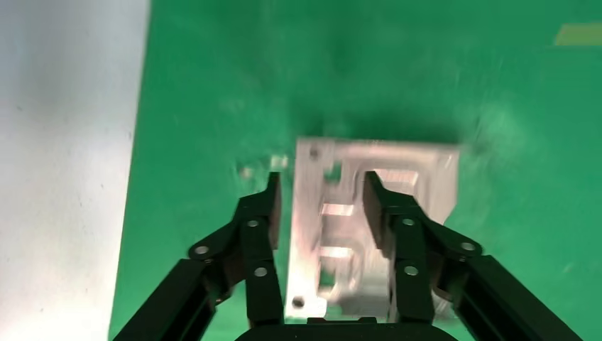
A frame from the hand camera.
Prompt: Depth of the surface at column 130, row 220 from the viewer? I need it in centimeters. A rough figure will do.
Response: 24 centimeters or so.

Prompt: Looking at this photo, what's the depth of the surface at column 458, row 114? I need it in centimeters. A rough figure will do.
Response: The camera is 22 centimeters from the surface at column 458, row 114.

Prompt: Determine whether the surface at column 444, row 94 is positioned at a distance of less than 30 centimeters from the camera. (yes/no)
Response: yes

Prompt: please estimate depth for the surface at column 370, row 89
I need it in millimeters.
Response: The depth is 225 millimeters.

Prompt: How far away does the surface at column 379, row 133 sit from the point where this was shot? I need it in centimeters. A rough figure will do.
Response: About 22 centimeters from the camera.

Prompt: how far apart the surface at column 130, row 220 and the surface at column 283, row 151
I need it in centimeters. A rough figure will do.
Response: 13 centimeters

